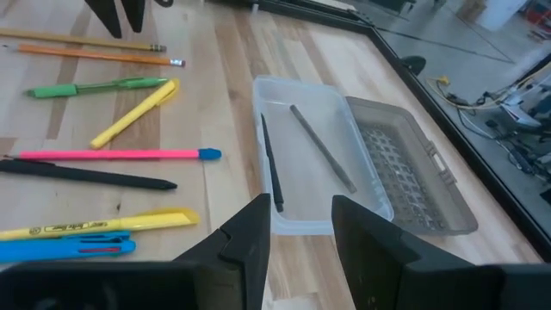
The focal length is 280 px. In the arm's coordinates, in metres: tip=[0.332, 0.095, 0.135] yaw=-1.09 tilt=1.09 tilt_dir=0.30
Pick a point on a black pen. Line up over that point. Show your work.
Black pen: pixel (48, 170)
Going straight down, the gripper lands at: (224, 297)
Gap right in the image ≈ -0.160 m
Gap up in the image ≈ 0.082 m
Image right, in the arm's axes = (cos(yaw), sin(yaw)) = (cos(-1.09), sin(-1.09)) = (0.462, -0.887)
Image up, in the arm's axes = (-sin(yaw), cos(yaw)) = (0.887, 0.462)
Move = gap right × image right + gap up × image up = -0.160 × (0.462, -0.887) + 0.082 × (0.887, 0.462) = (-0.001, 0.180) m
Target = tip + move = (0.332, 0.095) + (-0.001, 0.180) = (0.331, 0.275) m
Length of the move = √((-0.001)² + 0.180²) = 0.180 m
Lined up before the move (within 0.02 m)? 0.180 ≥ 0.02, so no
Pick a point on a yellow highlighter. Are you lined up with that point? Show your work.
Yellow highlighter: pixel (167, 90)
Going straight down, the gripper lands at: (224, 297)
Gap right in the image ≈ -0.098 m
Gap up in the image ≈ 0.219 m
Image right, in the arm's axes = (cos(yaw), sin(yaw)) = (cos(-1.09), sin(-1.09)) = (0.462, -0.887)
Image up, in the arm's axes = (-sin(yaw), cos(yaw)) = (0.887, 0.462)
Move = gap right × image right + gap up × image up = -0.098 × (0.462, -0.887) + 0.219 × (0.887, 0.462) = (0.149, 0.188) m
Target = tip + move = (0.332, 0.095) + (0.149, 0.188) = (0.481, 0.283) m
Length of the move = √(0.149² + 0.188²) = 0.240 m
Lined up (within 0.02 m)? 0.240 ≥ 0.02, so no
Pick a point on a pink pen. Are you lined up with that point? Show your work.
Pink pen: pixel (205, 154)
Going straight down, the gripper lands at: (224, 297)
Gap right in the image ≈ -0.038 m
Gap up in the image ≈ 0.135 m
Image right, in the arm's axes = (cos(yaw), sin(yaw)) = (cos(-1.09), sin(-1.09)) = (0.462, -0.887)
Image up, in the arm's axes = (-sin(yaw), cos(yaw)) = (0.887, 0.462)
Move = gap right × image right + gap up × image up = -0.038 × (0.462, -0.887) + 0.135 × (0.887, 0.462) = (0.102, 0.096) m
Target = tip + move = (0.332, 0.095) + (0.102, 0.096) = (0.434, 0.191) m
Length of the move = √(0.102² + 0.096²) = 0.140 m
Lined up (within 0.02 m)? 0.140 ≥ 0.02, so no
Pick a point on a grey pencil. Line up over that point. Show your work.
Grey pencil: pixel (339, 171)
Going straight down, the gripper lands at: (224, 297)
Gap right in the image ≈ 0.121 m
Gap up in the image ≈ 0.150 m
Image right, in the arm's axes = (cos(yaw), sin(yaw)) = (cos(-1.09), sin(-1.09)) = (0.462, -0.887)
Image up, in the arm's axes = (-sin(yaw), cos(yaw)) = (0.887, 0.462)
Move = gap right × image right + gap up × image up = 0.121 × (0.462, -0.887) + 0.150 × (0.887, 0.462) = (0.189, -0.038) m
Target = tip + move = (0.332, 0.095) + (0.189, -0.038) = (0.521, 0.057) m
Length of the move = √(0.189² + (-0.038)²) = 0.193 m
Lined up before the move (within 0.02 m)? 0.193 ≥ 0.02, so no
